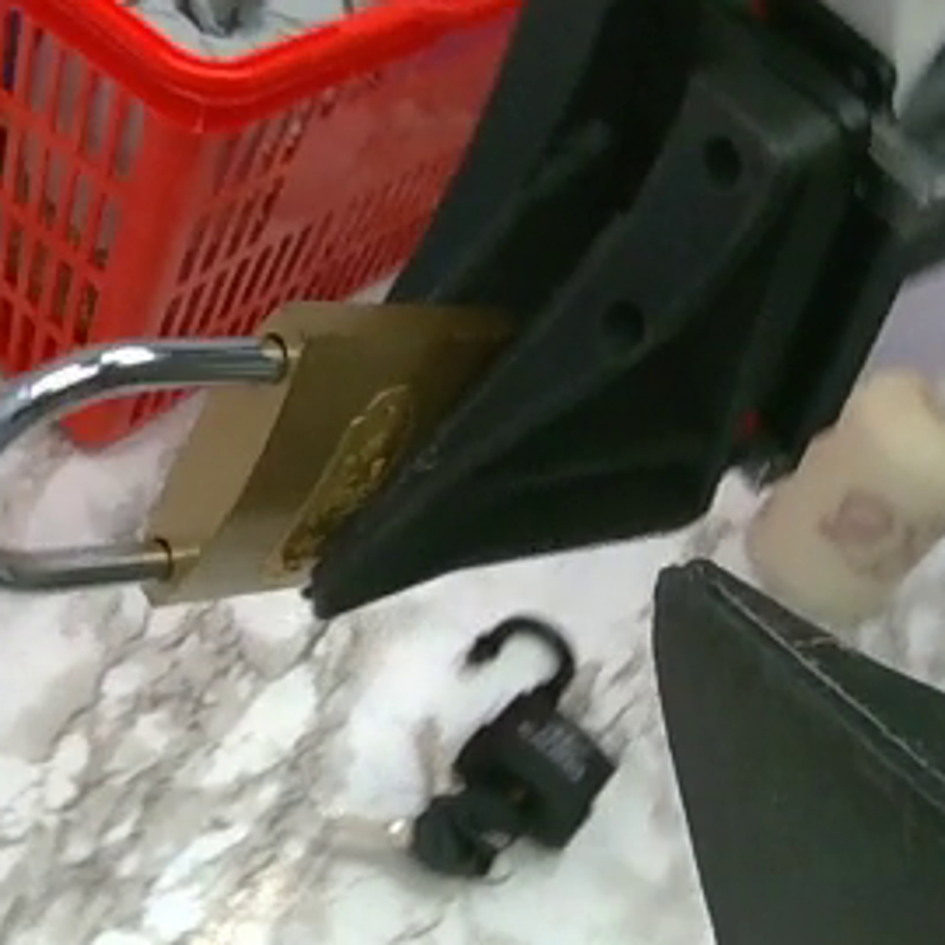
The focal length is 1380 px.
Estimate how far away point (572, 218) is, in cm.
25.3
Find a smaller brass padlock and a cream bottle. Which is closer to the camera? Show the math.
Smaller brass padlock: pixel (292, 453), depth ≈ 22.8 cm
Cream bottle: pixel (890, 477), depth ≈ 64.2 cm
Compare the depths: 22.8 < 64.2
Answer: smaller brass padlock
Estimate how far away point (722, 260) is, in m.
0.21
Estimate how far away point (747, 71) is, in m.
0.20
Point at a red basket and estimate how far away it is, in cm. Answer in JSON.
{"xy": [96, 187], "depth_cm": 52.1}
